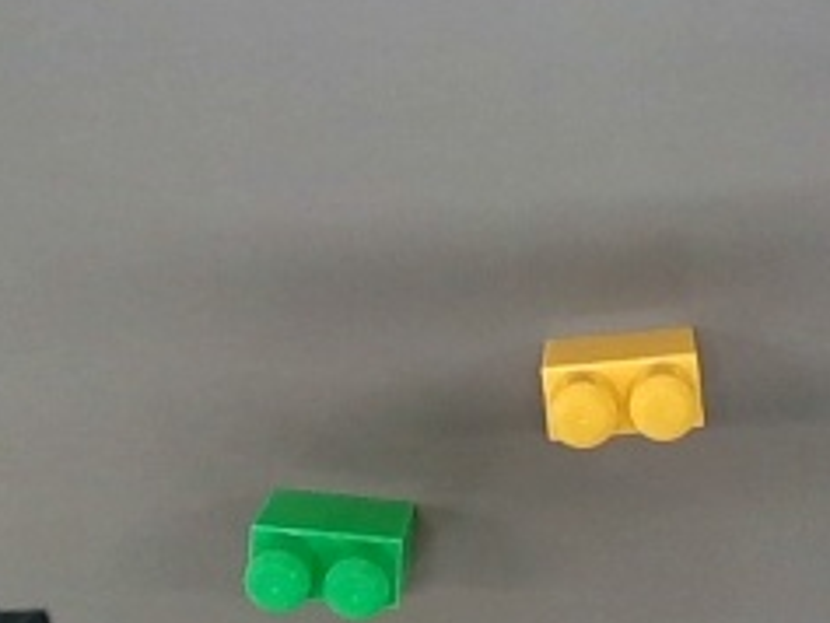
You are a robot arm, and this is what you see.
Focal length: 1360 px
1. Is the green brick seen at column 337, row 547 more than 1.8 inches wide, edge to edge?
yes
2. Would you say the yellow block seen at column 611, row 383 is wider than 0.8 inches?
yes
